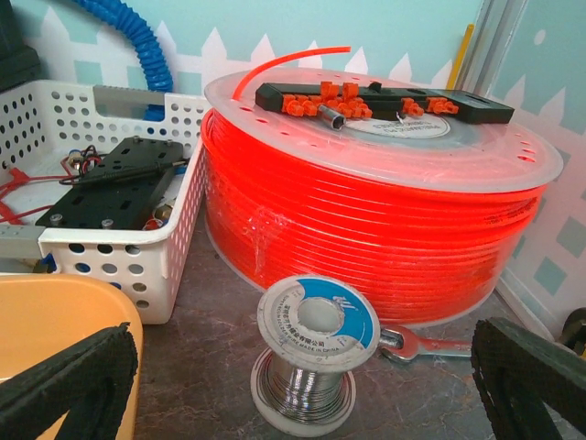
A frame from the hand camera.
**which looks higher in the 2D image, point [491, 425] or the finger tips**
the finger tips

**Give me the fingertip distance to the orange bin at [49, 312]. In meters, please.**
0.151 metres

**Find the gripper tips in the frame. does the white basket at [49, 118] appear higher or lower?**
higher

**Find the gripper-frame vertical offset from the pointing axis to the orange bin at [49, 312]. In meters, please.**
0.051 metres down

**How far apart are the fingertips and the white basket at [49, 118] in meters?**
0.441 metres

